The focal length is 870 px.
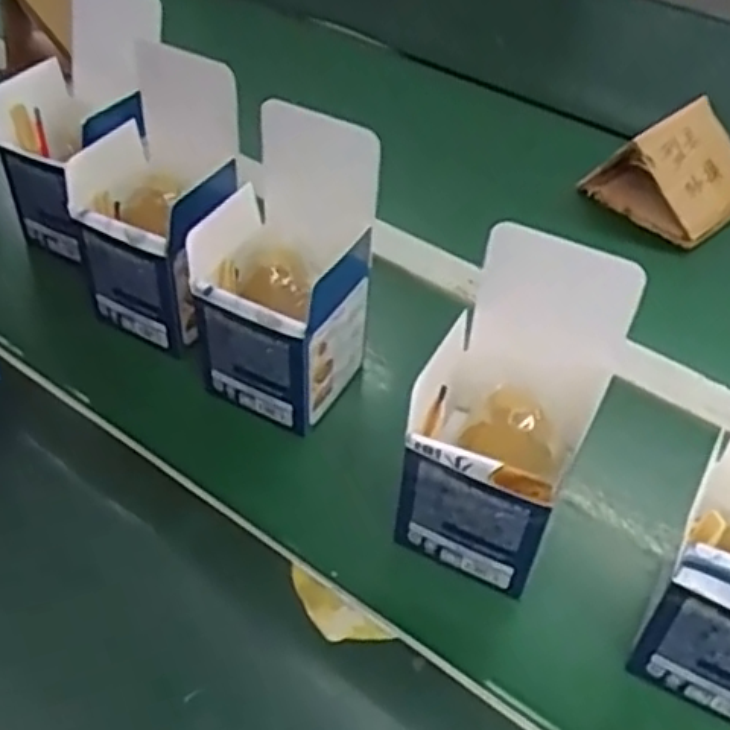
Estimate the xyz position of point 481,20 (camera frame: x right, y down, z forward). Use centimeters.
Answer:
(16.9, -50.1, 127.1)

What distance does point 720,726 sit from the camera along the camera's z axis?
1.486ft

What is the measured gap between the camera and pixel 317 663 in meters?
0.466

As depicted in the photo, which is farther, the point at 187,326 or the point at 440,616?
the point at 187,326

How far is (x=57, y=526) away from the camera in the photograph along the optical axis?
523mm

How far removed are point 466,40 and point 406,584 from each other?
999 millimetres

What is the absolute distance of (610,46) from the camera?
1.399 meters

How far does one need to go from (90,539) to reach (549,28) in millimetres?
1134

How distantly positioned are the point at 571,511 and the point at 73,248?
1.336 ft

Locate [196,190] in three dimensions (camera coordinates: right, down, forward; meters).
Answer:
(-0.105, -0.109, 0.543)

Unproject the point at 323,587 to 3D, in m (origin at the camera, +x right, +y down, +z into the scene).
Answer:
(-0.024, 0.125, 0.489)

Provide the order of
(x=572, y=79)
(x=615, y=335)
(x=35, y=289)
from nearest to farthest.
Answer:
(x=615, y=335) → (x=35, y=289) → (x=572, y=79)

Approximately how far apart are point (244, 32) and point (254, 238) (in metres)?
0.351

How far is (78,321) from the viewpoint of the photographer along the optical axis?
0.641 metres

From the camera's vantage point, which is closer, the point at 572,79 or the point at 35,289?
the point at 35,289

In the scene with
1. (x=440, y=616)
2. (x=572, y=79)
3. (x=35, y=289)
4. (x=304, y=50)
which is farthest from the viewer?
(x=572, y=79)

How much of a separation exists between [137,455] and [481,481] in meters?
0.229

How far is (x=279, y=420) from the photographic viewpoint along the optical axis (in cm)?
56.6

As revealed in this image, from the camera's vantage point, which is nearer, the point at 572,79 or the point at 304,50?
the point at 304,50

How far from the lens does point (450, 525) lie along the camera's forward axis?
0.479 metres

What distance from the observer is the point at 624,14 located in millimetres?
1340

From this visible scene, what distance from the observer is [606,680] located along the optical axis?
47.5 centimetres

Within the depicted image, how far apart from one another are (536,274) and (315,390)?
169 millimetres
